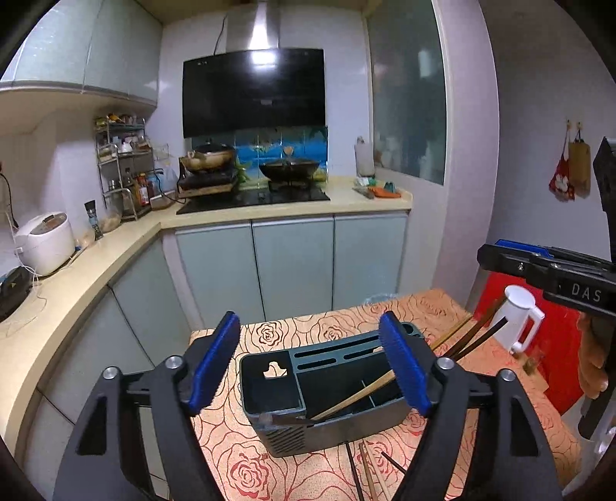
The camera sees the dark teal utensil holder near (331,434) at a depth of 224 millimetres.
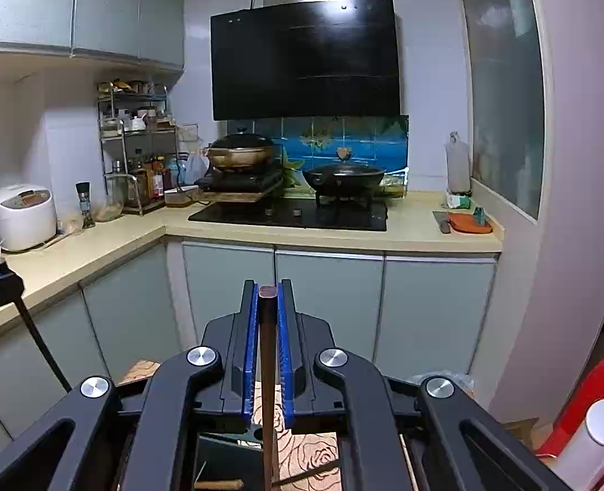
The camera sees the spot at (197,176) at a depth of 1634 millimetres.
